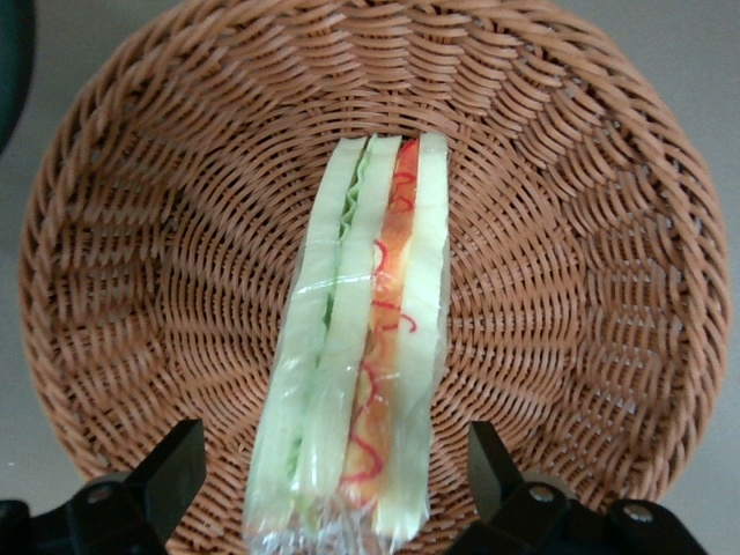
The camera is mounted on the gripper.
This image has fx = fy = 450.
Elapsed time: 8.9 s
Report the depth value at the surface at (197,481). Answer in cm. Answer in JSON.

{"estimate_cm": 14}

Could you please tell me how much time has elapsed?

The elapsed time is 8.9 seconds.

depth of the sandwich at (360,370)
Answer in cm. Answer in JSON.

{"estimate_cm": 13}

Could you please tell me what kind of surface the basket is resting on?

The basket is resting on a plain grey surface.

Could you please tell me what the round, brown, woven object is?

A wicker basket

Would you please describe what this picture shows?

A plastic-wrapped sandwich lies in a round brown wicker basket on a grey surface, with two black gripper fingers at the bottom edge.

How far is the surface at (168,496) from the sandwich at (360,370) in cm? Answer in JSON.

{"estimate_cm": 6}

